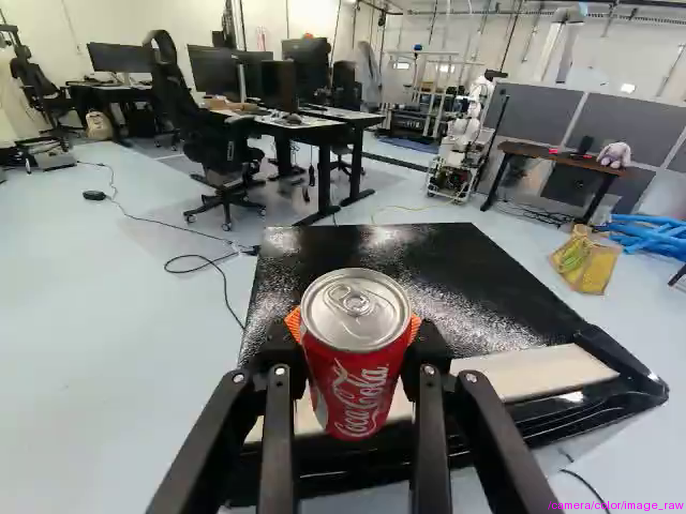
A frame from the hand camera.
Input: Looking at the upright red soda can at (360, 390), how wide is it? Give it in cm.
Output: Approx. 5.1cm
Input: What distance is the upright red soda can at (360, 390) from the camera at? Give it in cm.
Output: Approx. 13.7cm
